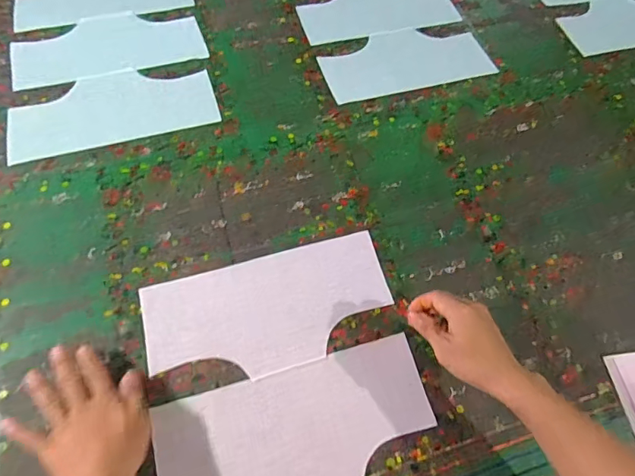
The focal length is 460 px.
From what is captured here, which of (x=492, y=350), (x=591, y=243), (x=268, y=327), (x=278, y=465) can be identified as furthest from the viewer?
(x=591, y=243)

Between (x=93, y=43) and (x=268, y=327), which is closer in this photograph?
(x=268, y=327)

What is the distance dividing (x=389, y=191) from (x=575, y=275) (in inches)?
11.24

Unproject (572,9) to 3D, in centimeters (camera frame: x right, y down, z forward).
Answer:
(52.3, -46.9, 91.1)

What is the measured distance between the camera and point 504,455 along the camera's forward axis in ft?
1.687

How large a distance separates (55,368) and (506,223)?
603 mm

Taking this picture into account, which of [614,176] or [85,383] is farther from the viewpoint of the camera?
[614,176]

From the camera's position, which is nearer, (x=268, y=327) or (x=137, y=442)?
(x=137, y=442)

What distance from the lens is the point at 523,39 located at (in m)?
0.870

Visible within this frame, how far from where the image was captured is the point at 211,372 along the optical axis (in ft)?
1.812

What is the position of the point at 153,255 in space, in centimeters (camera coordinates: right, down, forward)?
(-21.9, 2.3, 62.5)

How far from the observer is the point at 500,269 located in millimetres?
624

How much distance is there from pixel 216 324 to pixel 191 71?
0.449 metres

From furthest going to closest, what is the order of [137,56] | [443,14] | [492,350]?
[443,14]
[137,56]
[492,350]

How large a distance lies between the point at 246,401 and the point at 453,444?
24.1 centimetres

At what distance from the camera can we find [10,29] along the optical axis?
2.749 feet

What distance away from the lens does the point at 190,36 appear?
0.829 metres

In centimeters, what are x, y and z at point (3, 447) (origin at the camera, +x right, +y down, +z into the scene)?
(-33.3, 22.3, 50.8)

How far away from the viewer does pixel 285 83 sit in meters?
0.784

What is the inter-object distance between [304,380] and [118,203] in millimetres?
364

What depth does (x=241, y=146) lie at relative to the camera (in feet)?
2.358

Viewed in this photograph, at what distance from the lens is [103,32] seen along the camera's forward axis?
835mm

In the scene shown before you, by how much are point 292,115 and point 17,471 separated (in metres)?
0.580
